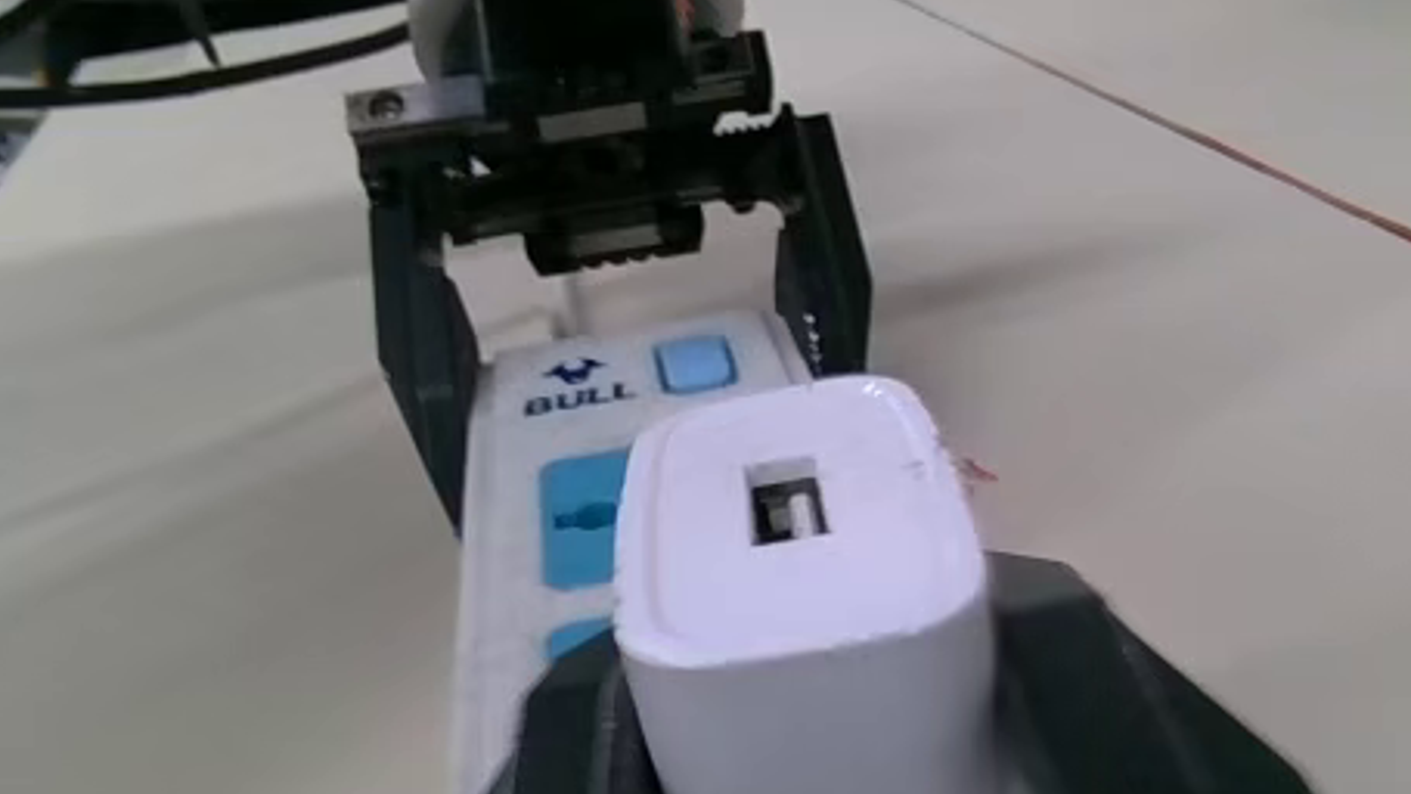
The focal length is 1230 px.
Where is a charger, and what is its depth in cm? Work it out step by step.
Location: (804, 631)
Edge pixels: (667, 791), (993, 745)
Size in the image = sqrt((993 - 667)^2 + (791 - 745)^2) = 329 px
Physical size: about 2.0 cm
Depth = focal length * physical size / size in the image = 1230 * 2.0 / 329 = 7.5 cm
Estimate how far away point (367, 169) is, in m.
0.210
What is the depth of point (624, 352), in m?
0.208
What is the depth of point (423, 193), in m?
0.213
